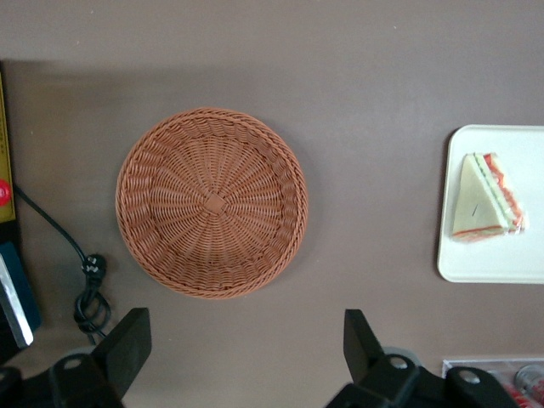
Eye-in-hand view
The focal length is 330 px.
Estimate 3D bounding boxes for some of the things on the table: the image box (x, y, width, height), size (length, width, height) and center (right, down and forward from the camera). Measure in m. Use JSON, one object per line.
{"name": "round wicker basket", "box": [116, 108, 192, 190], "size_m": [0.282, 0.281, 0.059], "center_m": [-0.095, 0.001, 0.527]}

